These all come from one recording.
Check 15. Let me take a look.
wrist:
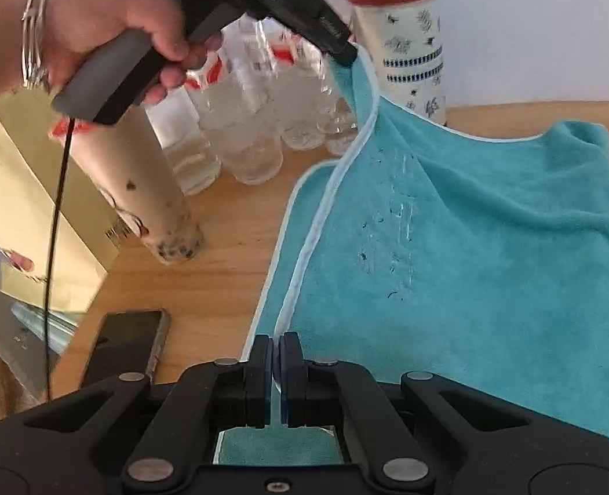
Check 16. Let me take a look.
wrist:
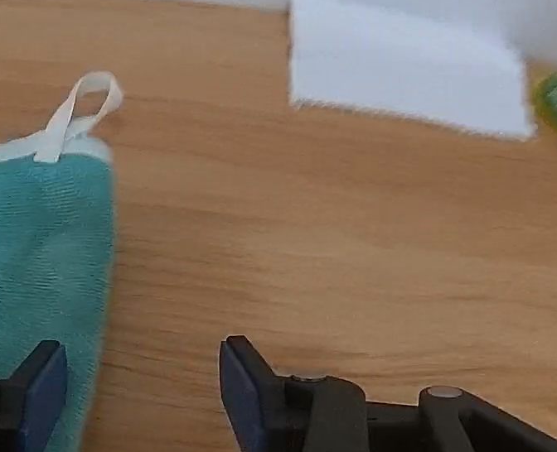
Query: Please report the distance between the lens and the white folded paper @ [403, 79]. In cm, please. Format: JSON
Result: {"result_cm": 30.8}
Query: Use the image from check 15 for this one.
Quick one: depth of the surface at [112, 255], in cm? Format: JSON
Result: {"result_cm": 49.7}
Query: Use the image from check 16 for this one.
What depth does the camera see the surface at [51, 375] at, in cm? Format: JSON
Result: {"result_cm": 11.1}
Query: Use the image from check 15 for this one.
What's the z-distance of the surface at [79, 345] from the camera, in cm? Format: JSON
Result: {"result_cm": 37.5}
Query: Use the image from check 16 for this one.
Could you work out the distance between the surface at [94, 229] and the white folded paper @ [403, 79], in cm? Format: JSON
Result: {"result_cm": 17.6}
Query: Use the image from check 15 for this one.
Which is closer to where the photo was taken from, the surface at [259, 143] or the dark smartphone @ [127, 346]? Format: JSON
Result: {"result": "dark smartphone @ [127, 346]"}
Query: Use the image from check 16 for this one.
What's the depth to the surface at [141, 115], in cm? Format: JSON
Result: {"result_cm": 26.8}
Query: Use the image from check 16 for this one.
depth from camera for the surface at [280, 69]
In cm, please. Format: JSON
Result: {"result_cm": 30.1}
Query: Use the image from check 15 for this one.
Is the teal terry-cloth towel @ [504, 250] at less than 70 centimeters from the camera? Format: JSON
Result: {"result": true}
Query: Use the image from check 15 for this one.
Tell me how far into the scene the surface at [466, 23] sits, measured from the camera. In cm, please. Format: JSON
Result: {"result_cm": 40.5}
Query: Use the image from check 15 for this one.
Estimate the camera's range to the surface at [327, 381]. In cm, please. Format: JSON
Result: {"result_cm": 9.9}
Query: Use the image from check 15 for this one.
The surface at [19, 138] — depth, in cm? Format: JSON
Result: {"result_cm": 37.3}
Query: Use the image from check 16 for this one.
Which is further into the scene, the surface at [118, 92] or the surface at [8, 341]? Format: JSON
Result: {"result": "surface at [118, 92]"}
